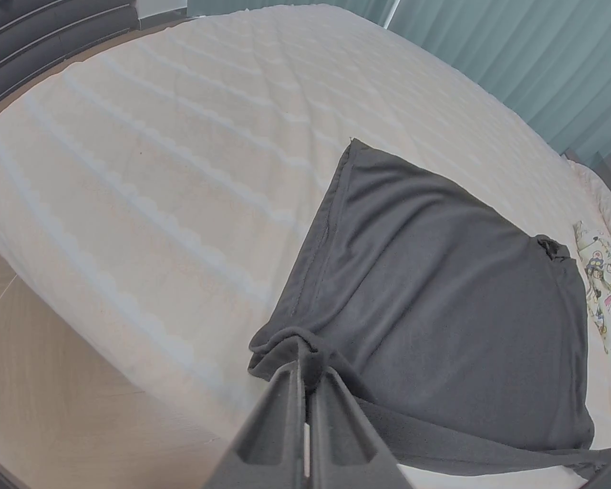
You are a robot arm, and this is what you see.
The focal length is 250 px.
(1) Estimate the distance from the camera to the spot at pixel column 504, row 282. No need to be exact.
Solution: 0.29 m
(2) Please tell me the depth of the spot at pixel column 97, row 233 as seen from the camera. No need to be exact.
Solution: 0.19 m
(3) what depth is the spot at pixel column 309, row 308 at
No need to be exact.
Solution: 0.21 m
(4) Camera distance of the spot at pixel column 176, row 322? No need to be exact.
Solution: 0.18 m
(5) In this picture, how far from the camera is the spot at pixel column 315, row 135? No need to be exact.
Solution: 0.33 m
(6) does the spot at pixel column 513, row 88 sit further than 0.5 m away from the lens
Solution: Yes
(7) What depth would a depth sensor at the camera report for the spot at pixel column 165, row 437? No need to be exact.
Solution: 0.43 m
